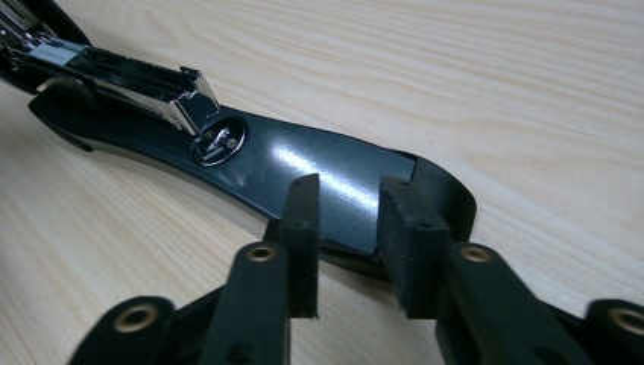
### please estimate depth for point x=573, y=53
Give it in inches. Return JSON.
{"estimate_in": 6.3}

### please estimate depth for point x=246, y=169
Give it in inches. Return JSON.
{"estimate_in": 5.4}

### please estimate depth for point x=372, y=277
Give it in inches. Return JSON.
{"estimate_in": 4.6}

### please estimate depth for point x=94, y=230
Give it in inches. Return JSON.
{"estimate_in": 6.0}

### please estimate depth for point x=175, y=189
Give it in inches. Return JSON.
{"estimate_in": 6.2}

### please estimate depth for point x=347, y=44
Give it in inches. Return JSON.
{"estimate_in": 7.6}

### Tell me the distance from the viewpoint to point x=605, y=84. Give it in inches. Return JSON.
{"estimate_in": 5.8}

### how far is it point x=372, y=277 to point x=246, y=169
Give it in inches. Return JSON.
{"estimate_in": 2.6}

